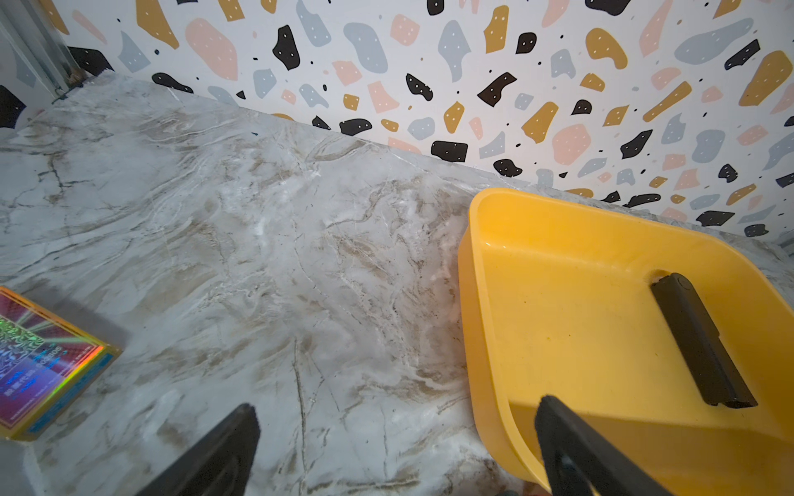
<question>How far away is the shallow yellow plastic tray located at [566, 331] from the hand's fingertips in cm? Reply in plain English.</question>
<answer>It's 26.6 cm.</answer>
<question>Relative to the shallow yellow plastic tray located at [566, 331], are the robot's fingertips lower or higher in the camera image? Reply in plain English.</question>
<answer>The robot's fingertips are lower in the camera image.</answer>
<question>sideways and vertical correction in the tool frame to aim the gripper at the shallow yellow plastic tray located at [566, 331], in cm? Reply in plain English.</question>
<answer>Move 18.2 cm right and 10.7 cm down.</answer>
